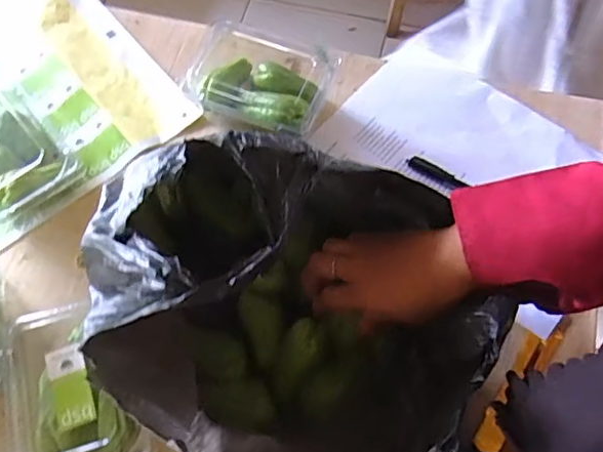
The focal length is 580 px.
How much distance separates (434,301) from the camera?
40.8 centimetres

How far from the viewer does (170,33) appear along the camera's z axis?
66.3 centimetres

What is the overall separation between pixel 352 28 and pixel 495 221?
1.376 m

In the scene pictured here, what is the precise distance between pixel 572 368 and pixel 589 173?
143 millimetres

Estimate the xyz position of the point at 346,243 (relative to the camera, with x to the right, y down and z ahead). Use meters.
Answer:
(0.035, 0.014, 0.452)

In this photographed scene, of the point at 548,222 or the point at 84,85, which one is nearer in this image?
the point at 548,222

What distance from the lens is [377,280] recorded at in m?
0.424

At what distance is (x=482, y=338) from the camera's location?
37.6cm

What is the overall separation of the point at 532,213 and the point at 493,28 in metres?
0.471

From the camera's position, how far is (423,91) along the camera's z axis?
0.625m

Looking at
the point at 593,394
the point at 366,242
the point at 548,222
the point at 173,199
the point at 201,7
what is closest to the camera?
the point at 593,394

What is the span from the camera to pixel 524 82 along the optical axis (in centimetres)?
81.0

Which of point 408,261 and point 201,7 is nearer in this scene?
point 408,261

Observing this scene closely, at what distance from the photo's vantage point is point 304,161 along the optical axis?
0.365 metres

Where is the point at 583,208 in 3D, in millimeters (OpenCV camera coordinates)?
(187, -12, 381)

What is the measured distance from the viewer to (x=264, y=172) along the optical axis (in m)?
0.348

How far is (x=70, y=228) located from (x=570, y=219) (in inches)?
17.64

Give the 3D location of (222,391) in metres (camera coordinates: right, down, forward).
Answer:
(-0.064, 0.133, 0.467)

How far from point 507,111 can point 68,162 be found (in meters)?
0.447

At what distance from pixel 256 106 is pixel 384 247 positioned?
22.0 centimetres

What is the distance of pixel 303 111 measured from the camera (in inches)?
22.43

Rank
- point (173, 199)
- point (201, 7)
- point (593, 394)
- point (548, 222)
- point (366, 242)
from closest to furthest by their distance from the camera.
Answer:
point (593, 394) < point (548, 222) < point (366, 242) < point (173, 199) < point (201, 7)

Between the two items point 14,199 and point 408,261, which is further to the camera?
point 14,199
